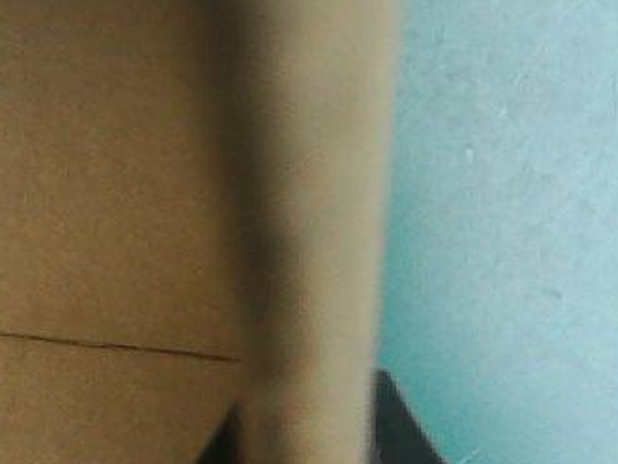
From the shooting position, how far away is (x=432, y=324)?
0.269 meters

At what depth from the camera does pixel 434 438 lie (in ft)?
0.868

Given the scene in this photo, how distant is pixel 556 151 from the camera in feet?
0.896

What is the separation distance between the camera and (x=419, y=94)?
0.280 meters

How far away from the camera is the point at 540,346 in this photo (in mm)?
265

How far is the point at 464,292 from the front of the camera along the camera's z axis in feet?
0.883

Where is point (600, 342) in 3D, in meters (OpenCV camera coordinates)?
(0.082, 0.031, 0.263)

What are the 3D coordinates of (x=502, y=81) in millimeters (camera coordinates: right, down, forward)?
(58, -45, 278)

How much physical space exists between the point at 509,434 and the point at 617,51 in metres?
0.117

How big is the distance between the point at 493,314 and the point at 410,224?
3.5cm

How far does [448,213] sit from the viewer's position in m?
0.273

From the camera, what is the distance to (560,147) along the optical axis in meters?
0.273

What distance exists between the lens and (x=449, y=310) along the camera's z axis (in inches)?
10.58

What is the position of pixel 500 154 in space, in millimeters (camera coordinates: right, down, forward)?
(57, -23, 275)
